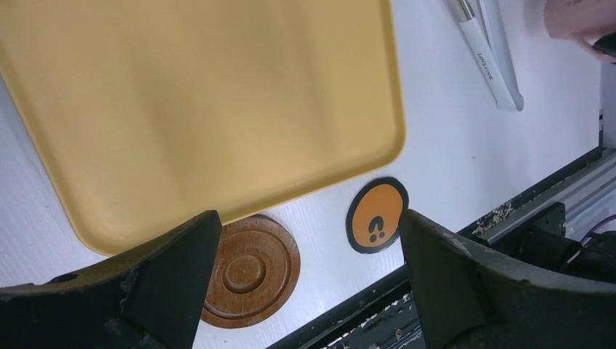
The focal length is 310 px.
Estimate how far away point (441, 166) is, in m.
0.39
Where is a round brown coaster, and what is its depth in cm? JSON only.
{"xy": [255, 273], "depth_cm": 30.0}
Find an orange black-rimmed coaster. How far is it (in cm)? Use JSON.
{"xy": [379, 203], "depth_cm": 35.4}
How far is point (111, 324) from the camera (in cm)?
6.5
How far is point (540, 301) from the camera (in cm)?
6.0
